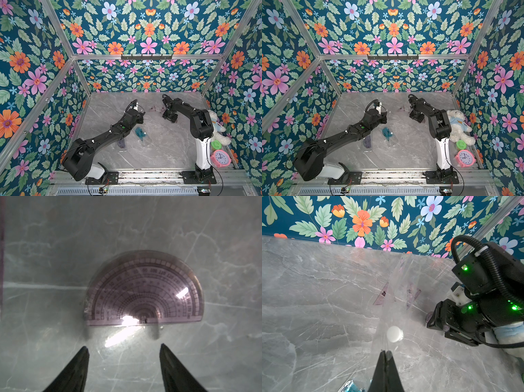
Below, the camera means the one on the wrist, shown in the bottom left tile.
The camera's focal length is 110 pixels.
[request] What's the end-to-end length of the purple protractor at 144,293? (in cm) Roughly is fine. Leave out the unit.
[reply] 9
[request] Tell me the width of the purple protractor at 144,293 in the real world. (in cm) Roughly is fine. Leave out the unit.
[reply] 6
